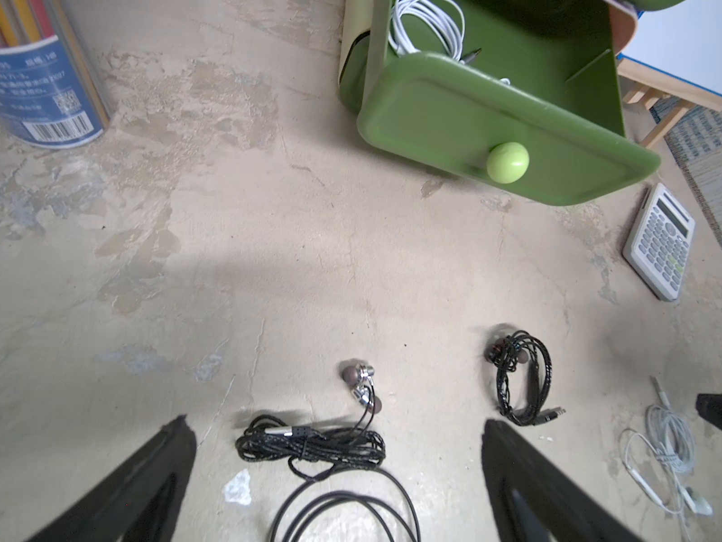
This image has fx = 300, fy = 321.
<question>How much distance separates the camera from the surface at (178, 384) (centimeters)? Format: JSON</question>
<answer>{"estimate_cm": 17.9}</answer>
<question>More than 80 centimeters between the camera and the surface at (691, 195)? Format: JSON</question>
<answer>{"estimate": false}</answer>
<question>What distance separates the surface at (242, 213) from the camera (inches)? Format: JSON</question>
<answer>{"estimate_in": 8.9}</answer>
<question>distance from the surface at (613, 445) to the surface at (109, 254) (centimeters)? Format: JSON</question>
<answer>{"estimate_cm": 44.2}</answer>
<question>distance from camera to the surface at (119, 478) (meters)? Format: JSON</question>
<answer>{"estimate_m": 0.067}</answer>
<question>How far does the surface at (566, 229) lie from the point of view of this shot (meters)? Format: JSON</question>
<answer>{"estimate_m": 0.372}</answer>
